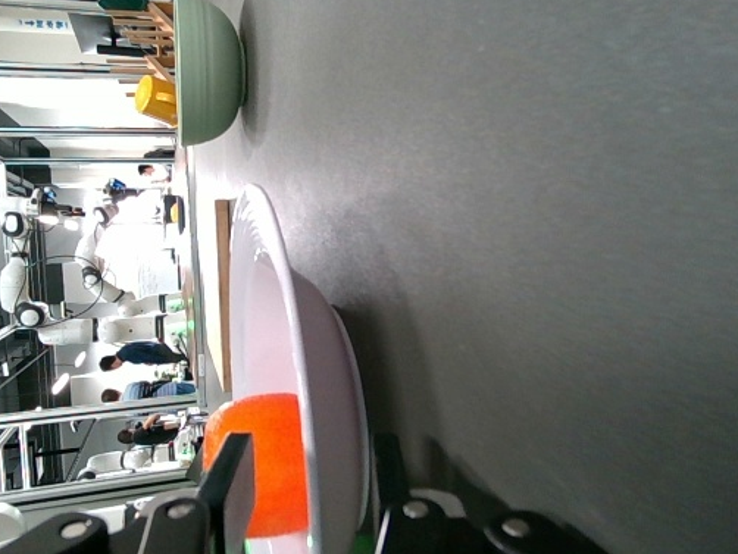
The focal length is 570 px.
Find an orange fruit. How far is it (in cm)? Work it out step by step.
Position in the image: (269, 418)
Opposite edges: (246, 396), (262, 535)
Apparent span = sqrt((262 - 246)^2 + (535 - 396)^2) = 140 px
Physical span: about 5.4 cm
Distance from the camera = focal length * physical span / apparent span = 570 * 5.4 / 140 = 22.0 cm
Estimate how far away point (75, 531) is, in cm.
11.0
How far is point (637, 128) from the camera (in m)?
0.086
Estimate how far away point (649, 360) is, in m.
0.086
